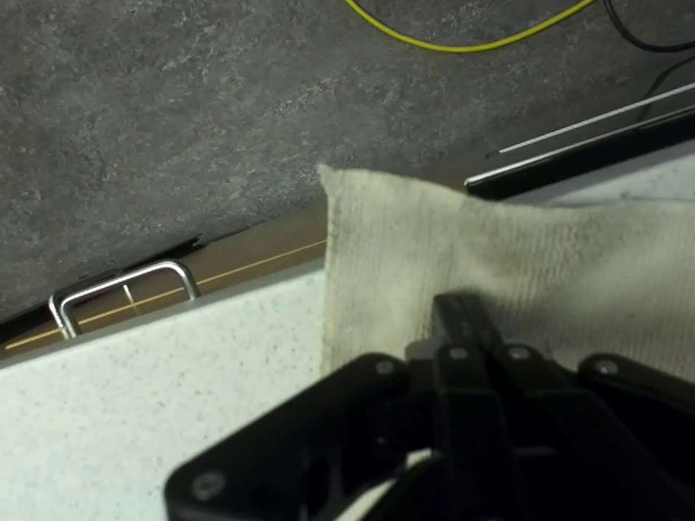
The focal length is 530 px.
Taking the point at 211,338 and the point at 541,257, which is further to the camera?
the point at 211,338

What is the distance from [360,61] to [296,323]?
35.71 inches

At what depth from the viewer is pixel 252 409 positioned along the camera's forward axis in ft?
0.680

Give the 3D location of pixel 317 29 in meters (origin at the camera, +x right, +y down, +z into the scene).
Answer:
(-0.057, -0.439, 1.010)

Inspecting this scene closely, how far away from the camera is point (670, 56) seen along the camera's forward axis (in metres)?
0.862

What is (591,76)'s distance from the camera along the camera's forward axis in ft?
2.955

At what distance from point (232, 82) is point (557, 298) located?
3.413 feet

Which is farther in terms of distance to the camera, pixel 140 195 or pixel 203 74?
pixel 140 195

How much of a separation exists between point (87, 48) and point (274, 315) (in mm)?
1185

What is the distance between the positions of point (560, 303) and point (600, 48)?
0.894 metres

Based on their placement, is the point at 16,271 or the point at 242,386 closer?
the point at 242,386

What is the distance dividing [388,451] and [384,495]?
0.036 metres

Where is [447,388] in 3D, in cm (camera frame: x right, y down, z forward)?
(2.0, 2.6, 10.6)

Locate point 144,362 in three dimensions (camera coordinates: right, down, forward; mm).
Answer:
(-81, 41, 214)

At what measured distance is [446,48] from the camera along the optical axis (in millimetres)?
957

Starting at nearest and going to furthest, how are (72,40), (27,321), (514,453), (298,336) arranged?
(514,453) → (298,336) → (27,321) → (72,40)

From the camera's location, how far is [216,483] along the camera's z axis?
8.7 cm

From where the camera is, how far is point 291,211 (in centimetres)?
112.3

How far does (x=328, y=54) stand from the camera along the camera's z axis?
1.017 meters

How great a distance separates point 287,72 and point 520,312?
982mm

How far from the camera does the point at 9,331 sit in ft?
1.950

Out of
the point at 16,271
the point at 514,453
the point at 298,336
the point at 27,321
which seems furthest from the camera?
the point at 16,271

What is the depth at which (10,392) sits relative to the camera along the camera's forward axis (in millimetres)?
236
